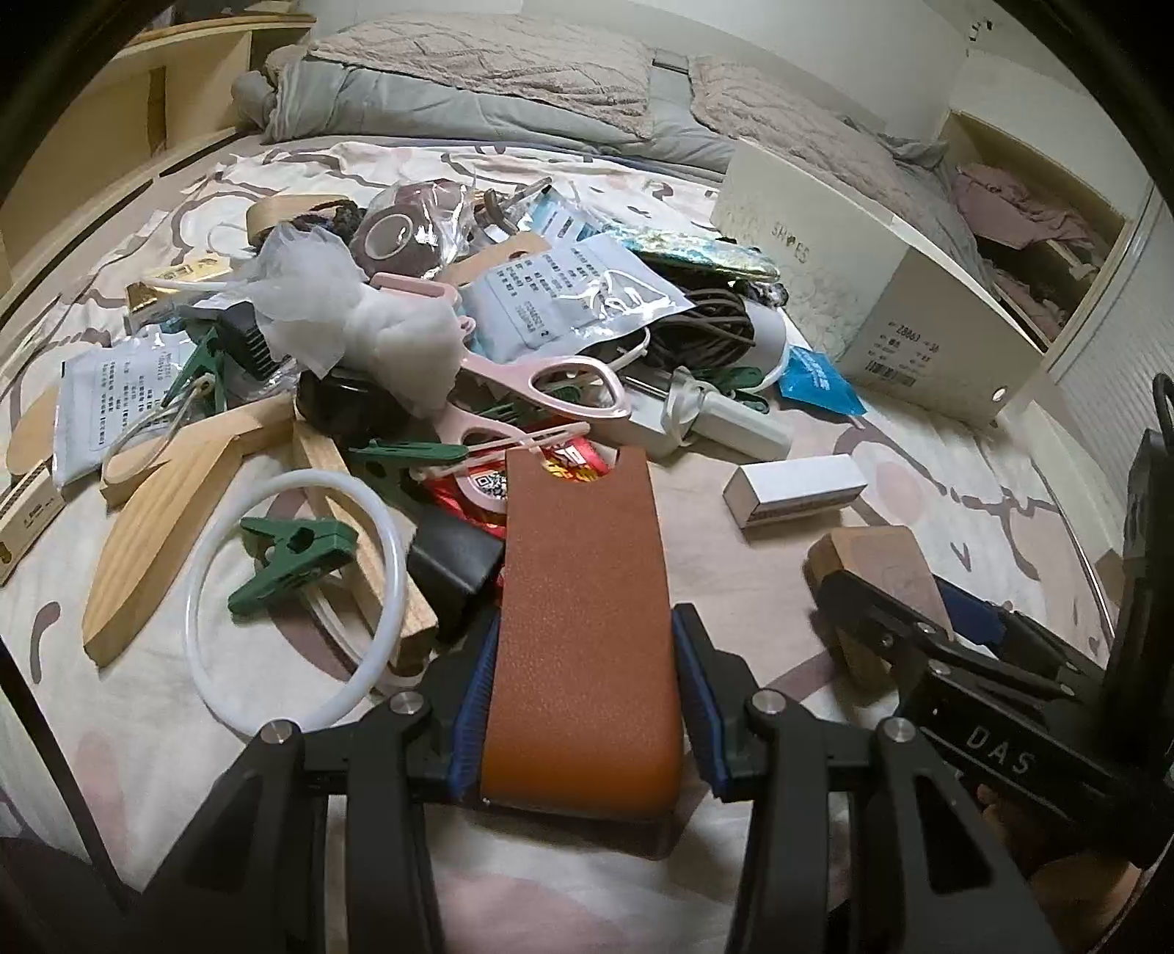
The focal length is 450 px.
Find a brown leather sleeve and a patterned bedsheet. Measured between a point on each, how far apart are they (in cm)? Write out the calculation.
Brown leather sleeve: at (585, 710), depth ~ 9.2 cm
Patterned bedsheet: at (519, 882), depth ~ 8.8 cm
Gap in the image plane ~ 5.8 cm
Depth gap = 9.2 - 8.8 = 0.4 cm
Straight-line distance = sqrt(gap in the image plane**2 + depth gap**2) = sqrt(5.8**2 + 0.4**2) = 5.8 cm
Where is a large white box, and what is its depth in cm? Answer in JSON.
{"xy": [907, 326], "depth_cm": 23.8}
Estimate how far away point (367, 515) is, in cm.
12.1
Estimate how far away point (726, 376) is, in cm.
19.2
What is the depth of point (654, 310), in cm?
17.5
